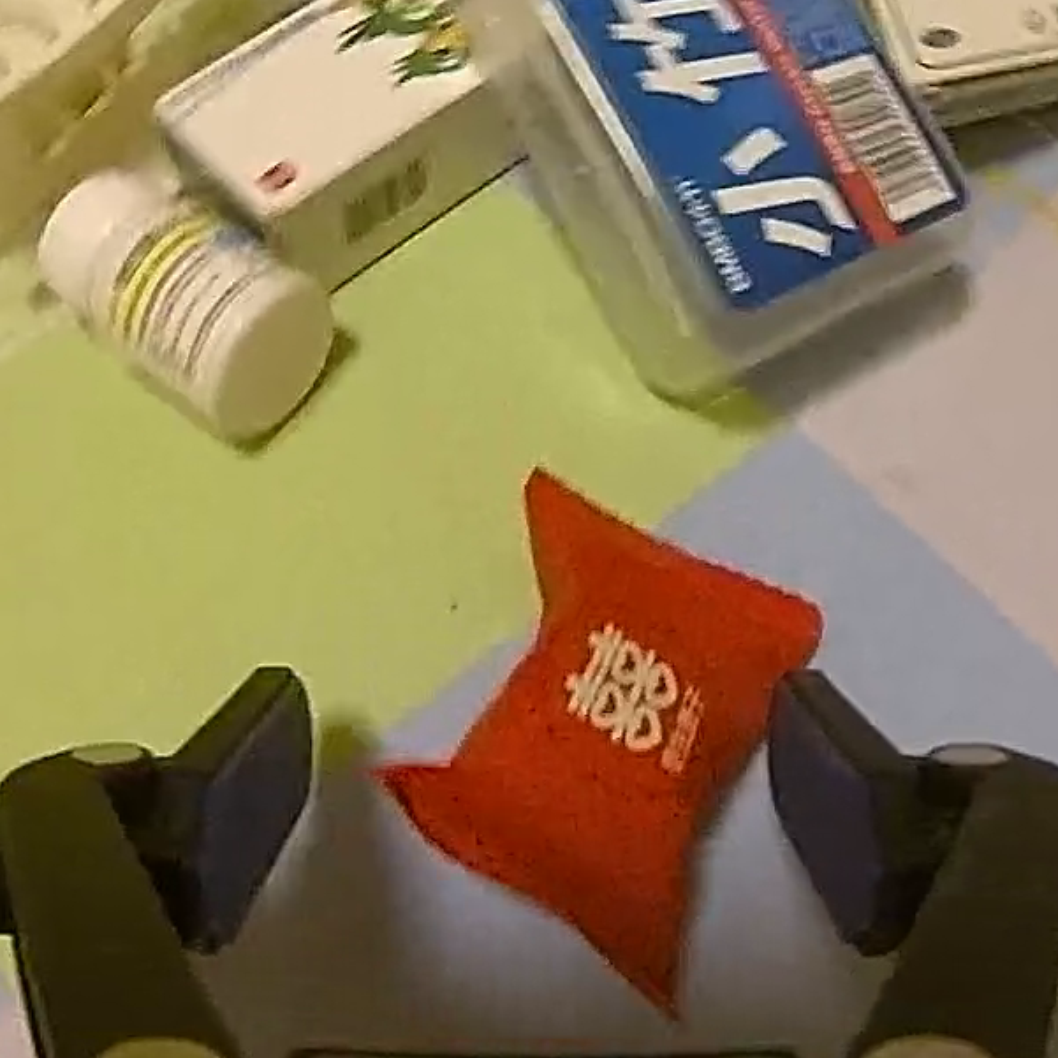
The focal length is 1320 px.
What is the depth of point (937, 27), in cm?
21.2
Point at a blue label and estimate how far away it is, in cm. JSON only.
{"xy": [729, 90], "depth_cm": 19.3}
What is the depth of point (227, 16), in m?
0.249
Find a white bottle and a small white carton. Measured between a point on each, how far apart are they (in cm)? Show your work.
White bottle: at (192, 301), depth ~ 19.8 cm
Small white carton: at (342, 108), depth ~ 21.7 cm
Difference in the image plane ~ 3.9 cm
Depth difference = 21.7 - 19.8 = 1.9 cm
Straight-line distance = sqrt(difference in the image plane**2 + depth difference**2) = sqrt(3.9**2 + 1.9**2) = 4.3 cm
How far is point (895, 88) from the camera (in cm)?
20.1
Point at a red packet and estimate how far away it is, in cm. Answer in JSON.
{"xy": [624, 742], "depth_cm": 15.7}
